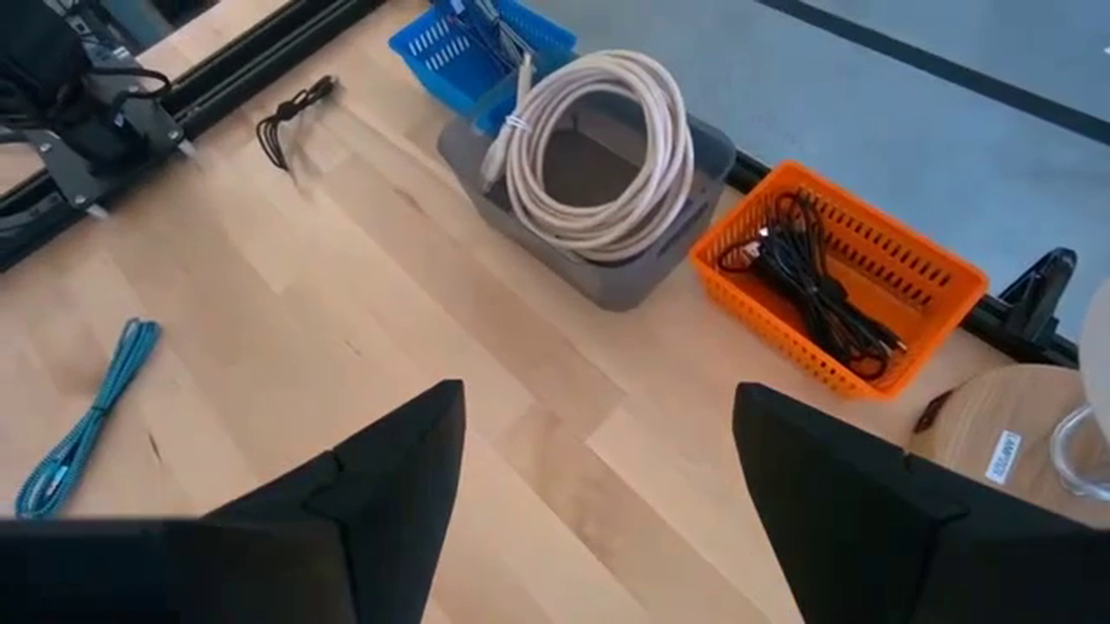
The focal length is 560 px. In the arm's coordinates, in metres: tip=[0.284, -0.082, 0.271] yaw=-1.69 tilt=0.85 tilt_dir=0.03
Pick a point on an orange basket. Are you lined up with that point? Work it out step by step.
Orange basket: pixel (914, 286)
Going straight down, the gripper lands at: (645, 541)
Gap right in the picture ≈ 0.198 m
Gap up in the picture ≈ 0.160 m
Picture right, in the arm's axes = (cos(yaw), sin(yaw)) = (cos(-1.69), sin(-1.69)) = (-0.119, -0.993)
Picture up, in the arm's axes = (-sin(yaw), cos(yaw)) = (0.993, -0.119)
Move = gap right × picture right + gap up × picture up = 0.198 × (-0.119, -0.993) + 0.160 × (0.993, -0.119) = (0.135, -0.216) m
Goal = tip + move = (0.284, -0.082) + (0.135, -0.216) = (0.419, -0.298) m
Length of the move = √(0.135² + (-0.216)²) = 0.255 m
Lined up (within 0.02 m)? 0.255 ≥ 0.02, so no
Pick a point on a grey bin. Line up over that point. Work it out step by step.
Grey bin: pixel (599, 139)
Going straight down, the gripper lands at: (645, 541)
Gap right in the picture ≈ -0.016 m
Gap up in the picture ≈ 0.338 m
Picture right, in the arm's axes = (cos(yaw), sin(yaw)) = (cos(-1.69), sin(-1.69)) = (-0.119, -0.993)
Picture up, in the arm's axes = (-sin(yaw), cos(yaw)) = (0.993, -0.119)
Move = gap right × picture right + gap up × picture up = -0.016 × (-0.119, -0.993) + 0.338 × (0.993, -0.119) = (0.338, -0.024) m
Goal = tip + move = (0.284, -0.082) + (0.338, -0.024) = (0.622, -0.106) m
Length of the move = √(0.338² + (-0.024)²) = 0.339 m
Already lined up (within 0.02 m)? 0.339 ≥ 0.02, so no
